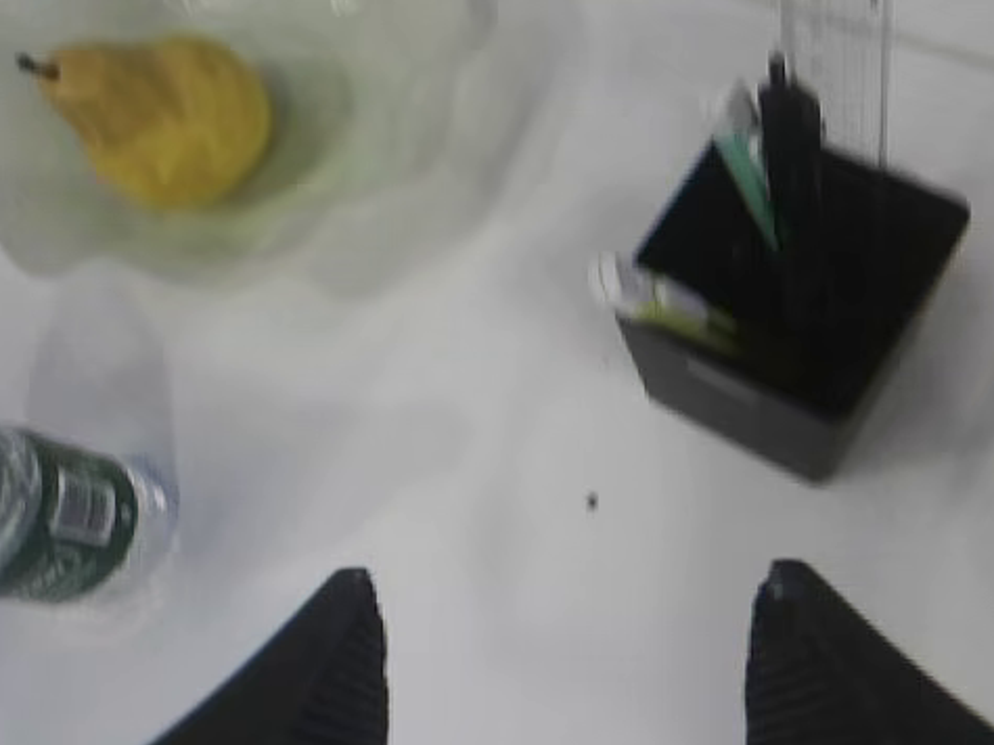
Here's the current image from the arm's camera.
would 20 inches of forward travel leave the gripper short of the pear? nope
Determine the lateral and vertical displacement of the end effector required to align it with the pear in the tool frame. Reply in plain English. 6 inches to the left and 0 inches up to line up with the pear.
